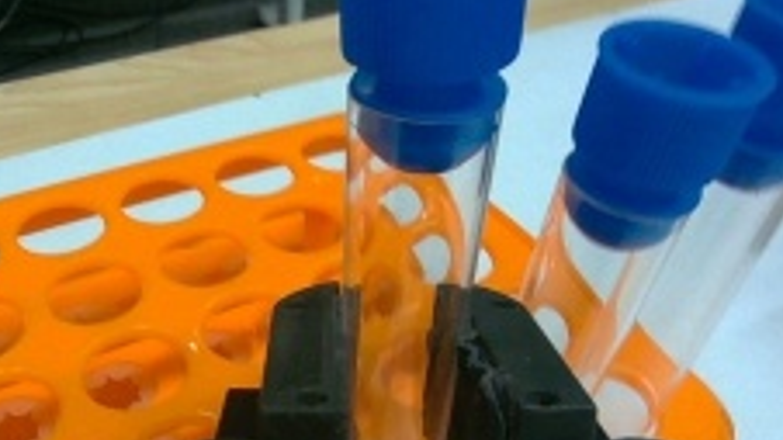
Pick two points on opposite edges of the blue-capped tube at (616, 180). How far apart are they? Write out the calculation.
Physical size ≈ 3.1 cm
Edge pixels: (537, 314), (705, 30)
Apparent size = √((705 - 537)² + (314 - 30)²) = 330 px
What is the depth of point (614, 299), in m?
0.076
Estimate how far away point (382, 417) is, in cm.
8.2
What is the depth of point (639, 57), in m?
0.062
